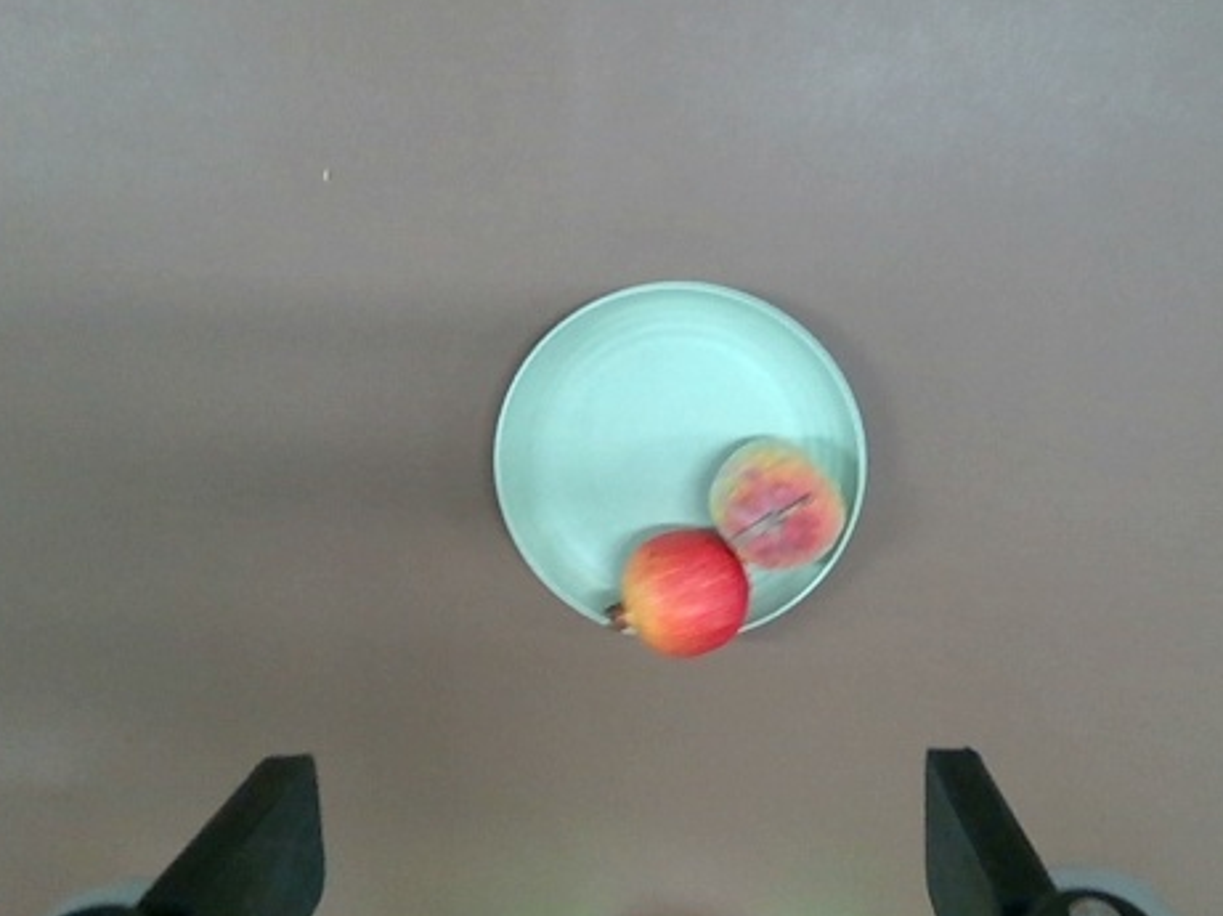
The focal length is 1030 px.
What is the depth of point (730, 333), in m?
0.621
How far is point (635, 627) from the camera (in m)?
0.627
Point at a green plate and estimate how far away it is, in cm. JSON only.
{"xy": [635, 399], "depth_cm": 63.3}
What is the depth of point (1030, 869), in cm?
11.5
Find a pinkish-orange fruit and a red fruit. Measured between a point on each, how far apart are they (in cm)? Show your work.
Pinkish-orange fruit: pixel (775, 505), depth ~ 59.0 cm
Red fruit: pixel (688, 585), depth ~ 60.5 cm
Difference in the image plane ~ 7.0 cm
Depth difference = 60.5 - 59.0 = 1.5 cm
Straight-line distance = sqrt(difference in the image plane**2 + depth difference**2) = sqrt(7.0**2 + 1.5**2) = 7.2 cm
